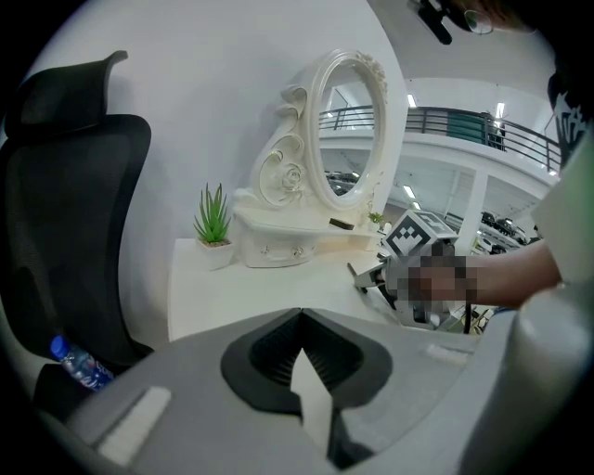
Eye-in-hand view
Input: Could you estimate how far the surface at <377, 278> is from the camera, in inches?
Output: 8.6 in
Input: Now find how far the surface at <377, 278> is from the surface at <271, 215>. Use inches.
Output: 9.7 in
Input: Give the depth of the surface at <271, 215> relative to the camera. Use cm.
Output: 30.5 cm
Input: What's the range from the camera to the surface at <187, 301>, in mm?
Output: 137 mm
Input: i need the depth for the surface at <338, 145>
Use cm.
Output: 322.5 cm
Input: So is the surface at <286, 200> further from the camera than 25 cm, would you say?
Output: yes
